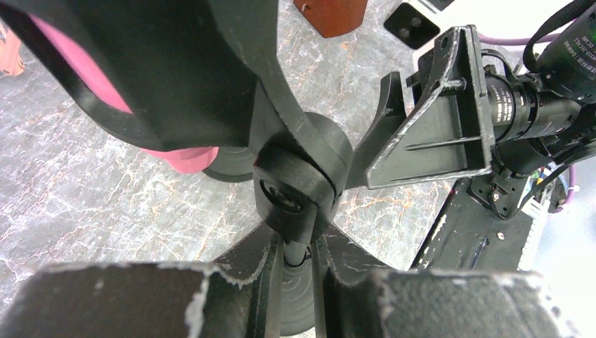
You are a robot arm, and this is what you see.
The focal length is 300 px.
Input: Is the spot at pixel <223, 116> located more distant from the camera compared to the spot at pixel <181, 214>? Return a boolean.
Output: false
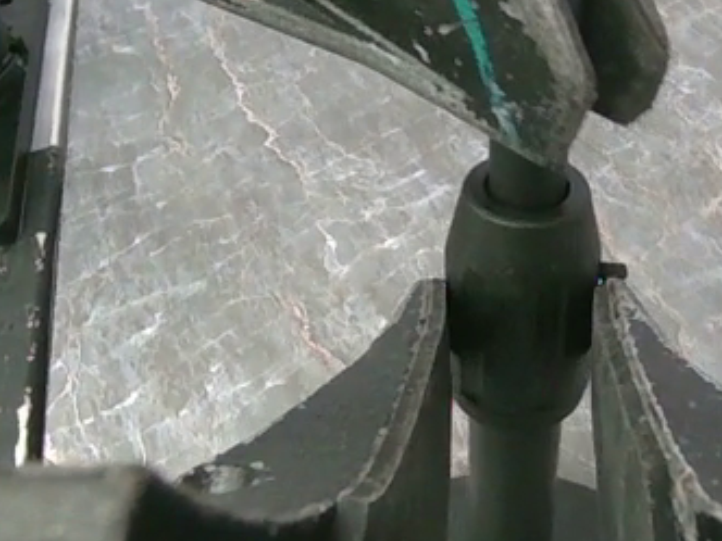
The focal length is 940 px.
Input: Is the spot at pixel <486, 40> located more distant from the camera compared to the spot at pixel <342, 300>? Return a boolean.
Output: false
